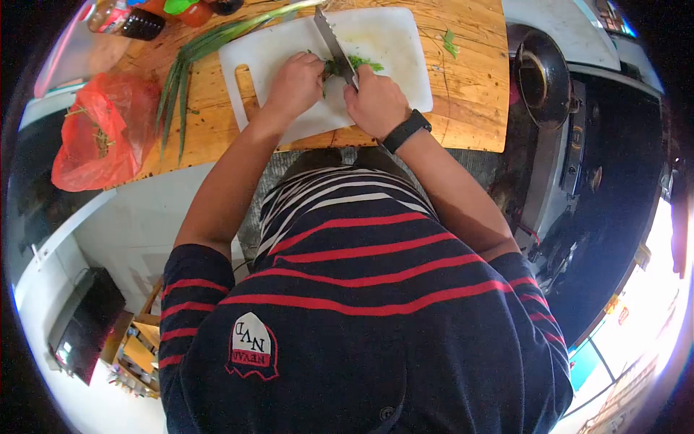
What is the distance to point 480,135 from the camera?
463 millimetres

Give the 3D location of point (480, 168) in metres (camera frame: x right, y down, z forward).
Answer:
(1.018, -0.417, 1.466)

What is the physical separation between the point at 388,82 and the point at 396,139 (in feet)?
0.279

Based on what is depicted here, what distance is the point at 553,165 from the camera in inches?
35.53

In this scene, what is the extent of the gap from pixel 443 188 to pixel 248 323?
0.873 feet

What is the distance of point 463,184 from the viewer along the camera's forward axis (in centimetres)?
27.3

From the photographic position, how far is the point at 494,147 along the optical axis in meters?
0.481

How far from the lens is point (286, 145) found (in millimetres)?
415

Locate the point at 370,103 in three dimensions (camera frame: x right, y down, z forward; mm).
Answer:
(29, -153, 256)

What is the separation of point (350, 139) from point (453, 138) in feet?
0.819

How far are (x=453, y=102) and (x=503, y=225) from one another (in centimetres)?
30.9

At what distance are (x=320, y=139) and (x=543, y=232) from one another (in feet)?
4.849

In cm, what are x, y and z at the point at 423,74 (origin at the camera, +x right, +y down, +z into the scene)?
(15.5, -30.3, 36.5)

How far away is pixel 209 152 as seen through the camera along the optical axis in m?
0.394

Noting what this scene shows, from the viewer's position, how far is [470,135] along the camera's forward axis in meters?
0.460

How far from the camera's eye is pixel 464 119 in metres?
0.435

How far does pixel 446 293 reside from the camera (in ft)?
0.548
